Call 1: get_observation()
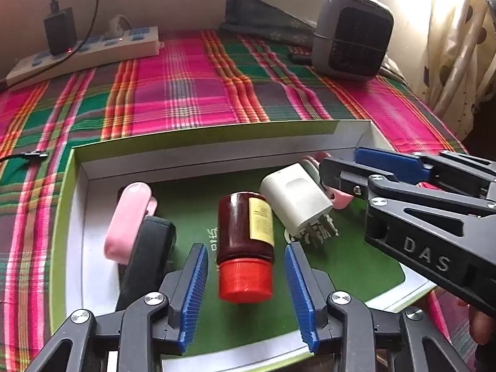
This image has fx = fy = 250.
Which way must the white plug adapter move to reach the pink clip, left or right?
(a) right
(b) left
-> (b)
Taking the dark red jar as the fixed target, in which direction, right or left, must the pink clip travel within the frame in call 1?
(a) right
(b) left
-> (a)
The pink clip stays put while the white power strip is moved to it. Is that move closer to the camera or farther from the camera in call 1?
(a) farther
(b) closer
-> (b)
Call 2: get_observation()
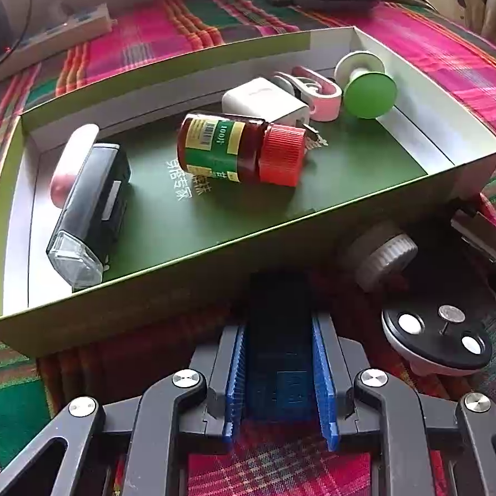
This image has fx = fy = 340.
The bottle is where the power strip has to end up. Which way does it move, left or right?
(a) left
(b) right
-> (b)
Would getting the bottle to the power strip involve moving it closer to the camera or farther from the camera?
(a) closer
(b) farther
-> (b)
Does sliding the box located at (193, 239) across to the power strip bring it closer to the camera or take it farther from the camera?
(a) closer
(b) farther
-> (b)
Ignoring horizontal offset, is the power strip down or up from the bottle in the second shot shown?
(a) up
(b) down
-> (a)
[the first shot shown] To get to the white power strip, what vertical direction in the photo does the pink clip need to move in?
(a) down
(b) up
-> (b)
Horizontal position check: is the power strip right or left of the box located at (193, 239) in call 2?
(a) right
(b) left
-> (b)
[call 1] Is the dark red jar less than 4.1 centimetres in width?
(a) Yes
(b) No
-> (a)
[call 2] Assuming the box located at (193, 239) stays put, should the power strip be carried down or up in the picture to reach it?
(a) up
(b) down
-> (b)
